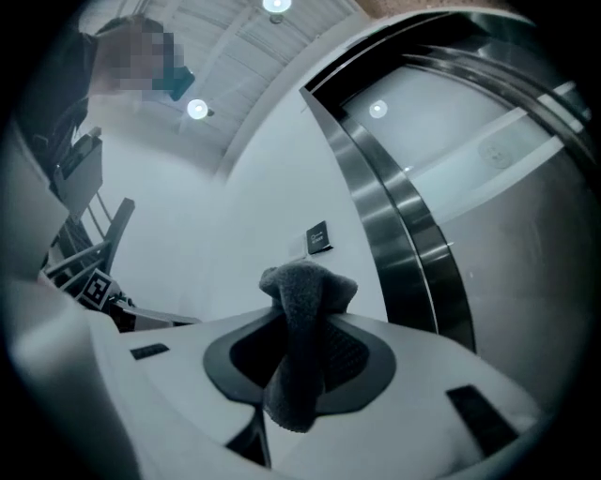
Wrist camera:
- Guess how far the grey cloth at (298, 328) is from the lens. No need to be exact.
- around 9 cm
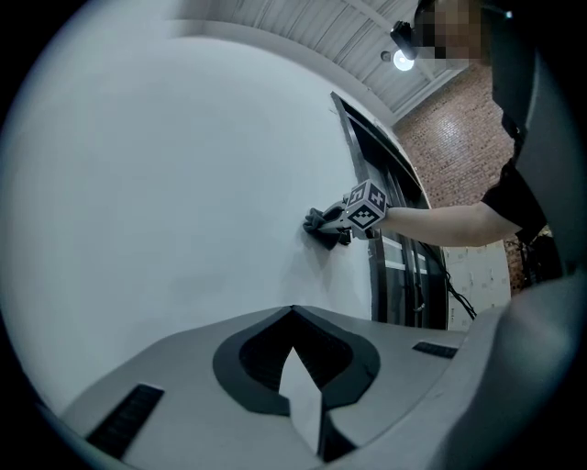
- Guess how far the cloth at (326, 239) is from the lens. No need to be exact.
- around 41 cm
